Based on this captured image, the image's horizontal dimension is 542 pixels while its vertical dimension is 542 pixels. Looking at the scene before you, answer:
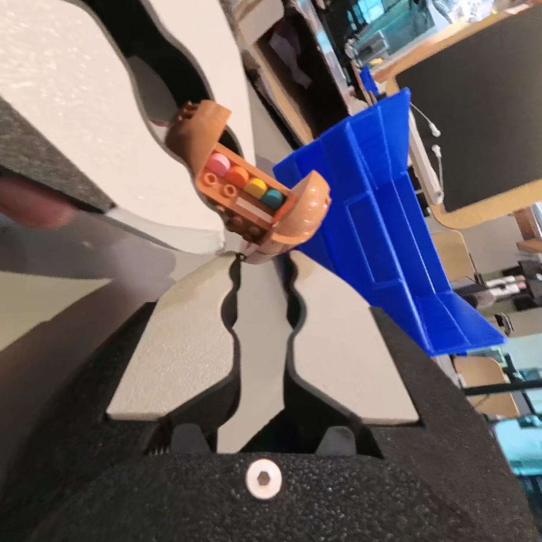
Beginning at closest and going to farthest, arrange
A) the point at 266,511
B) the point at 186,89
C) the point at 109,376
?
the point at 266,511 < the point at 109,376 < the point at 186,89

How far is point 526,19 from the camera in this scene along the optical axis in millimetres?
532

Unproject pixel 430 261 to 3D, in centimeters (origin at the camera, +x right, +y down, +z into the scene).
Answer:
(25.9, -1.5, 48.8)

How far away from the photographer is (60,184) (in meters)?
0.062

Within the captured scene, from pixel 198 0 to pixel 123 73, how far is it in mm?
37

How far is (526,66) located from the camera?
1.760ft

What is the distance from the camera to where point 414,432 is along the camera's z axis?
0.203ft

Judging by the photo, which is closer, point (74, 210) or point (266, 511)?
point (266, 511)

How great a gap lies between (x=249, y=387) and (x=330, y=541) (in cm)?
16.4

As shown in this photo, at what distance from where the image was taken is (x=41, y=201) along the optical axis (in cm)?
7.5

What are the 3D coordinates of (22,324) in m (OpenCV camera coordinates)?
(-0.093, 0.020, 0.108)

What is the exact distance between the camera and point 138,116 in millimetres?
73

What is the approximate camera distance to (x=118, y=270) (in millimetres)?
148

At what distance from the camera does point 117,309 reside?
140mm

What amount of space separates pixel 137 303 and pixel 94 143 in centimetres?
10.1

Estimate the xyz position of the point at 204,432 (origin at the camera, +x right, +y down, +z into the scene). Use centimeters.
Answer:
(-1.7, 4.0, 7.2)

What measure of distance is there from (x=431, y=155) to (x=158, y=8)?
61.8cm

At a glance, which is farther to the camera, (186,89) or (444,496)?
(186,89)

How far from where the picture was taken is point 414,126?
563 mm

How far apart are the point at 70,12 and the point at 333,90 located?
2.002ft

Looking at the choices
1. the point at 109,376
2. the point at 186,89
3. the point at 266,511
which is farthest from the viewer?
the point at 186,89

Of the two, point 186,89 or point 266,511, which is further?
point 186,89

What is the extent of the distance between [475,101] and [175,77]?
65.7 cm
